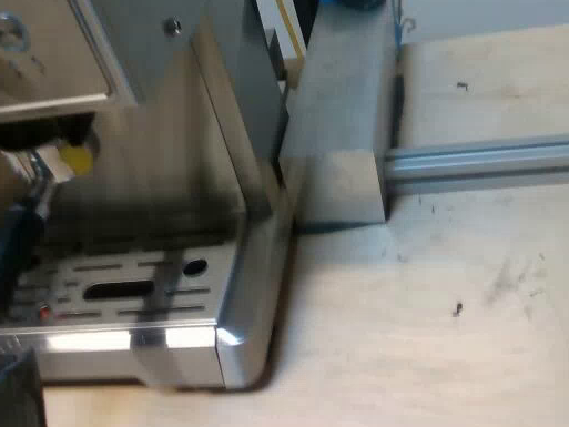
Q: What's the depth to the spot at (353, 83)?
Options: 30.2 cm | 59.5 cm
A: 59.5 cm
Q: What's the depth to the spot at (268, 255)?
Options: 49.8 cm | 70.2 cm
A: 49.8 cm
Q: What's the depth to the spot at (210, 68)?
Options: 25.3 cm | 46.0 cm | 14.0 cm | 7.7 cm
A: 46.0 cm
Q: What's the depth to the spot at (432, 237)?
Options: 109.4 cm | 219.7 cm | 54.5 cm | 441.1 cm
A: 54.5 cm
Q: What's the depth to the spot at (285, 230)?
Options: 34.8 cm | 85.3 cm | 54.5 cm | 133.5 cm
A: 54.5 cm
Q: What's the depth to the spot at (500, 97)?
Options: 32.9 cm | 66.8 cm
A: 66.8 cm
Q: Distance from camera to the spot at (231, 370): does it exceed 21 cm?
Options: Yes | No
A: Yes
